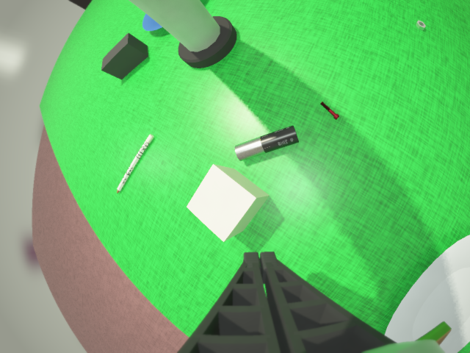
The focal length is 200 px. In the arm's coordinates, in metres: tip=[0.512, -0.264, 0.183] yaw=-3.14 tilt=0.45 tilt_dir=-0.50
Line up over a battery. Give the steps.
Battery: pixel (266, 143)
Where the gripper would land: (283, 228)
Offset right in the picture ≈ -0.014 m
Offset up in the picture ≈ 0.085 m
Picture right, in the arm's axes = (cos(yaw), sin(yaw)) = (cos(-3.14), sin(-3.14)) = (-1.000, -0.002)
Picture up, in the arm's axes = (-sin(yaw), cos(yaw)) = (0.002, -1.000)
Move = offset right × picture right + offset up × picture up = -0.014 × (-1.000, -0.002) + 0.085 × (0.002, -1.000) = (0.014, -0.085) m
Target = tip + move = (0.512, -0.264) + (0.014, -0.085) = (0.526, -0.349) m
Length of the move = √(0.014² + (-0.085)²) = 0.086 m
Already lined up (within 0.02 m)? 0.086 ≥ 0.02, so no
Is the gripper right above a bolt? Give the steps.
Bolt: pixel (330, 110)
Where the gripper would land: (283, 228)
Offset right in the picture ≈ 0.052 m
Offset up in the picture ≈ 0.120 m
Picture right, in the arm's axes = (cos(yaw), sin(yaw)) = (cos(-3.14), sin(-3.14)) = (-1.000, -0.002)
Picture up, in the arm's axes = (-sin(yaw), cos(yaw)) = (0.002, -1.000)
Move = offset right × picture right + offset up × picture up = 0.052 × (-1.000, -0.002) + 0.120 × (0.002, -1.000) = (-0.052, -0.120) m
Target = tip + move = (0.512, -0.264) + (-0.052, -0.120) = (0.460, -0.384) m
Length of the move = √((-0.052)² + (-0.120)²) = 0.131 m
Lined up (within 0.02 m)? 0.131 ≥ 0.02, so no
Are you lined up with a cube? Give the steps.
Cube: pixel (226, 201)
Where the gripper would land: (283, 228)
Offset right in the picture ≈ -0.042 m
Offset up in the picture ≈ 0.030 m
Picture right, in the arm's axes = (cos(yaw), sin(yaw)) = (cos(-3.14), sin(-3.14)) = (-1.000, -0.002)
Picture up, in the arm's axes = (-sin(yaw), cos(yaw)) = (0.002, -1.000)
Move = offset right × picture right + offset up × picture up = -0.042 × (-1.000, -0.002) + 0.030 × (0.002, -1.000) = (0.042, -0.030) m
Target = tip + move = (0.512, -0.264) + (0.042, -0.030) = (0.554, -0.294) m
Length of the move = √(0.042² + (-0.030)²) = 0.052 m
Lined up (within 0.02 m)? 0.052 ≥ 0.02, so no
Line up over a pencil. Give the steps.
Pencil: pixel (135, 162)
Where the gripper would land: (283, 228)
Offset right in the picture ≈ -0.221 m
Offset up in the picture ≈ 0.079 m
Picture right, in the arm's axes = (cos(yaw), sin(yaw)) = (cos(-3.14), sin(-3.14)) = (-1.000, -0.002)
Picture up, in the arm's axes = (-sin(yaw), cos(yaw)) = (0.002, -1.000)
Move = offset right × picture right + offset up × picture up = -0.221 × (-1.000, -0.002) + 0.079 × (0.002, -1.000) = (0.221, -0.079) m
Target = tip + move = (0.512, -0.264) + (0.221, -0.079) = (0.733, -0.343) m
Length of the move = √(0.221² + (-0.079)²) = 0.235 m
Already lined up (within 0.02 m)? 0.235 ≥ 0.02, so no
